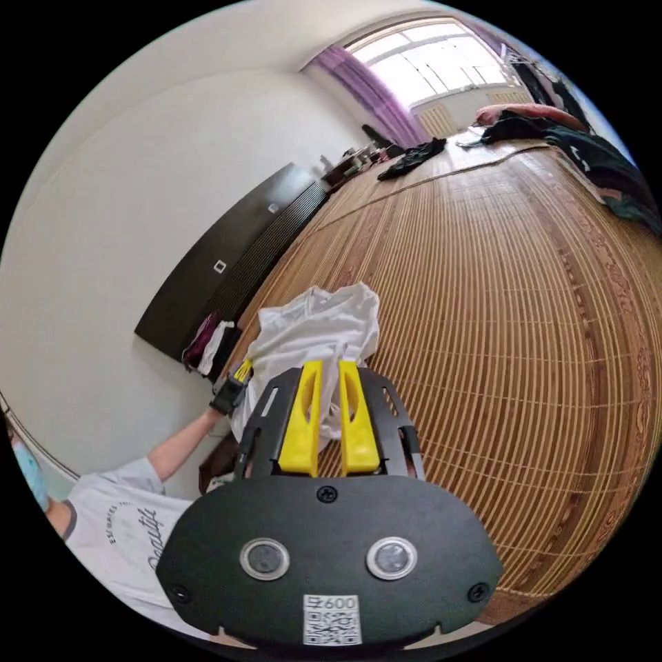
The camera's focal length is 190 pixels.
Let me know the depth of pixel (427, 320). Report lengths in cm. approx. 33.2 cm
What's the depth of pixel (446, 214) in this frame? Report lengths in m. approx. 0.427 m
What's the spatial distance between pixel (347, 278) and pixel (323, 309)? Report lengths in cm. approx. 12.6 cm
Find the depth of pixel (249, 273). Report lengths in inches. approx. 59.1 in
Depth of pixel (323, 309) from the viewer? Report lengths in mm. approx. 578 mm
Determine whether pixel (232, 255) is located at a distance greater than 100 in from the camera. no
